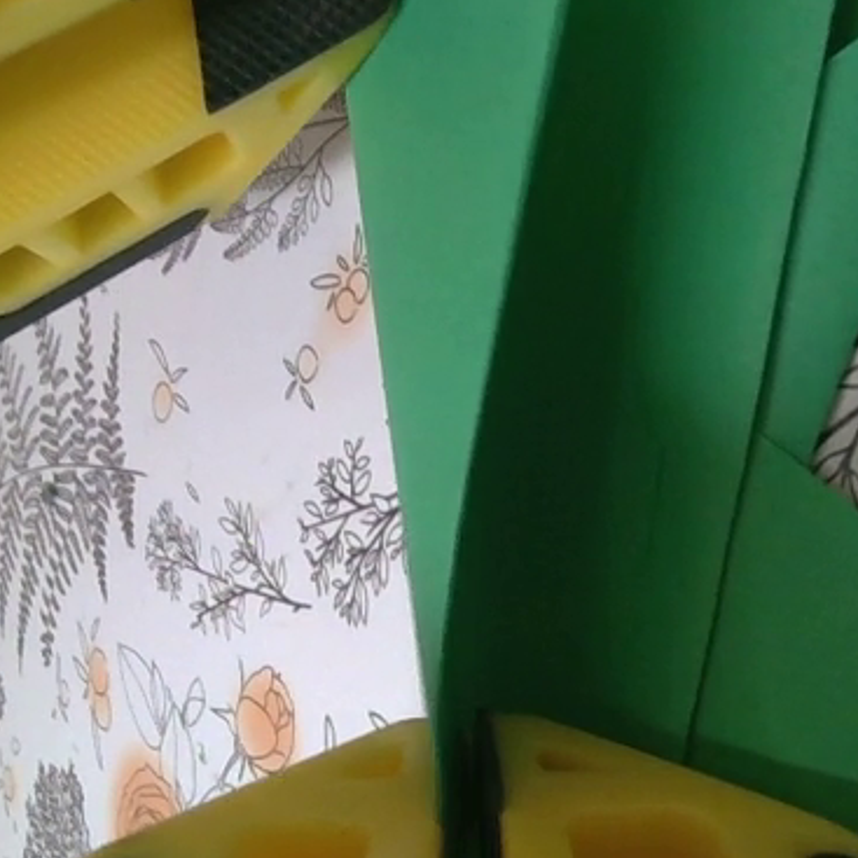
Q1. pointing at the green paper located at (641,316): required horizontal and vertical move
[m] Roughly is fine.
A1. Right: 0.02 meters / up: 0.04 meters

